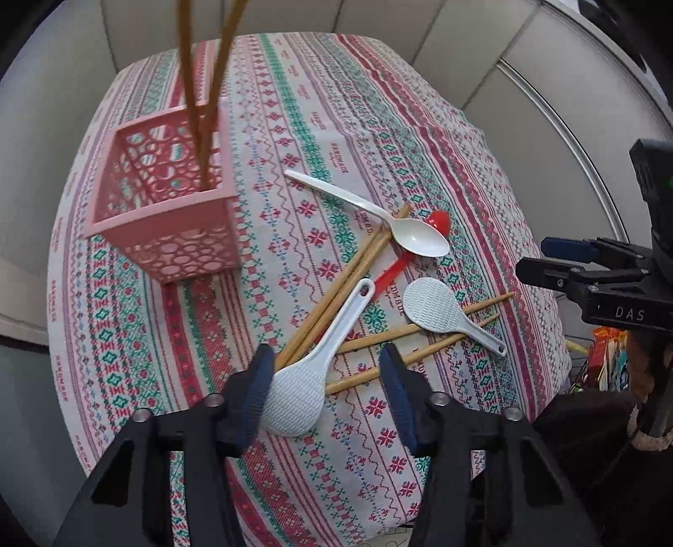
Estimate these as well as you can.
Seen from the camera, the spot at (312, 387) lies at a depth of 0.17 m.
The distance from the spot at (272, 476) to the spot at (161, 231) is 0.18 m.
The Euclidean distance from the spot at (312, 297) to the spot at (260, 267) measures 0.05 m.
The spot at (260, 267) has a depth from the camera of 0.19 m.
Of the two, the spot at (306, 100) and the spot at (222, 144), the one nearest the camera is the spot at (222, 144).
